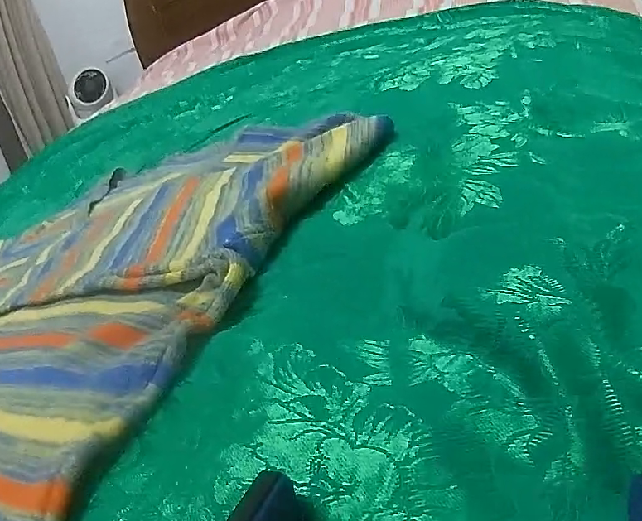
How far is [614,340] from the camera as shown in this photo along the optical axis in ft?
0.339

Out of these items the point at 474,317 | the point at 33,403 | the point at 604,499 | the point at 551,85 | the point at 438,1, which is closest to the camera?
the point at 604,499

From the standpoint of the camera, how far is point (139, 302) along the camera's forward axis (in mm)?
217

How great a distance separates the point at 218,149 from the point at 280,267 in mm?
207

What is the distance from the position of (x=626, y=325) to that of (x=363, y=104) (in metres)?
0.297

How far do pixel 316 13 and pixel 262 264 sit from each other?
132.0 cm

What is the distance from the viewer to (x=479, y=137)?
235 mm

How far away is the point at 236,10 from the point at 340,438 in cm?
192.1

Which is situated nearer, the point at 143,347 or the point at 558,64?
the point at 143,347

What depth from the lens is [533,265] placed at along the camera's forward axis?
137mm

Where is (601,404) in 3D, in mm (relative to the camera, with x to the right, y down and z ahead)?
(60, 30, 94)

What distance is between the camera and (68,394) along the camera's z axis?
0.174 metres

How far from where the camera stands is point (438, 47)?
495mm

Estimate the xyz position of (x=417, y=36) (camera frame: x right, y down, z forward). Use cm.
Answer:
(10.9, -29.7, 61.8)

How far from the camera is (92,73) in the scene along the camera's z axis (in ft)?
7.011

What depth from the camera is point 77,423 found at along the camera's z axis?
0.158 metres

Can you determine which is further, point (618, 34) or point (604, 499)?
point (618, 34)

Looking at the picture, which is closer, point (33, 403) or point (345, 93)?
point (33, 403)

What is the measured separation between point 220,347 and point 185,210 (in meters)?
0.131

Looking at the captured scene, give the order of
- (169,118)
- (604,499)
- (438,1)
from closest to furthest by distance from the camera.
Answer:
1. (604,499)
2. (169,118)
3. (438,1)

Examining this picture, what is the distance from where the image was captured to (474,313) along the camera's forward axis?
0.440 ft

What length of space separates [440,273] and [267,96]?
438mm

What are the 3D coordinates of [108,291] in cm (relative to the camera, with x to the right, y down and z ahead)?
(-10.6, 1.1, 23.8)
